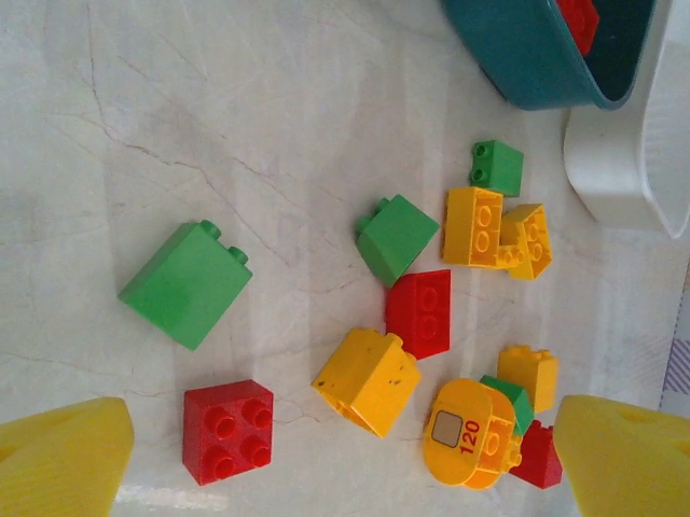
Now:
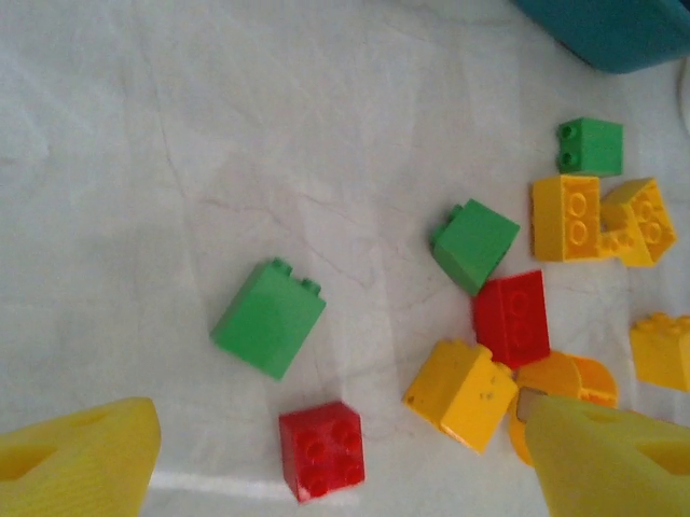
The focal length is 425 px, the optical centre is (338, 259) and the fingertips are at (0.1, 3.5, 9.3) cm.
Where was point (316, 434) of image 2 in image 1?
[226, 411]
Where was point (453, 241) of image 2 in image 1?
[378, 232]
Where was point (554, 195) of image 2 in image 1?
[467, 204]
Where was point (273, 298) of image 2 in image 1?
[197, 262]
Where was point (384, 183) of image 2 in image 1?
[319, 165]
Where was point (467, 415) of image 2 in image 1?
[376, 399]
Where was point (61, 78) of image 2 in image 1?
out of view
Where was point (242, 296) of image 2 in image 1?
[162, 256]
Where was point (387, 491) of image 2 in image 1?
[288, 476]
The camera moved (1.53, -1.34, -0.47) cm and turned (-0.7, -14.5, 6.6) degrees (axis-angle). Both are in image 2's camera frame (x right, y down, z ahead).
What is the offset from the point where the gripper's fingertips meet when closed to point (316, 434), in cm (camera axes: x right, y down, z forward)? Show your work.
Match in image 1: (226, 411)
Lens distortion: small
Without the rotation = (226, 411) rotated by (0.7, 14.5, -6.6) degrees = (353, 406)
Parallax in x = 353 − 316 = 37 px
Pixels from centre = 353 − 338 = 15 px
Depth = (focal length × move right − pixels from centre × move ahead) ÷ parallax = (425 × 1.53 − 15 × (-0.47)) ÷ 37 = (650.25 − (-7.05)) ÷ 37 = 657.3 ÷ 37 = 17.8 cm
Right of the camera = (x − centre x) × depth ÷ focal length = (316 − 338) × 17.8 ÷ 425 = -0.9 cm
Down from the camera = (y − centre y) × depth ÷ focal length = (434 − 259) × 17.8 ÷ 425 = 7.3 cm
Offset = (right, down, depth) − fingertips = (-0.9, 7.3, 17.8) − (0.1, 3.5, 9.3) = (-1.0, 3.8, 8.5) cm
Would the fingertips close on that exact spot? no
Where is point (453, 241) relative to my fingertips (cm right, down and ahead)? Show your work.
Match in image 1: (378, 232)
Lens distortion: small
Without the rotation = (378, 232) rotated by (0.7, 14.5, -6.6) degrees = (487, 214)
Parallax in x = 487 − 453 = 34 px
Pixels from centre = 487 − 338 = 149 px
Depth = (focal length × move right − pixels from centre × move ahead) ÷ parallax = (425 × 1.53 − 149 × (-0.47)) ÷ 34 = (650.25 − (-70.03)) ÷ 34 = 720.28 ÷ 34 = 21.2 cm
Right of the camera = (x − centre x) × depth ÷ focal length = (453 − 338) × 21.2 ÷ 425 = 5.7 cm
Down from the camera = (y − centre y) × depth ÷ focal length = (241 − 259) × 21.2 ÷ 425 = -0.9 cm
Offset = (right, down, depth) − fingertips = (5.7, -0.9, 21.2) − (0.1, 3.5, 9.3) = (5.6, -4.4, 11.9) cm
Would the fingertips close on that exact spot? no
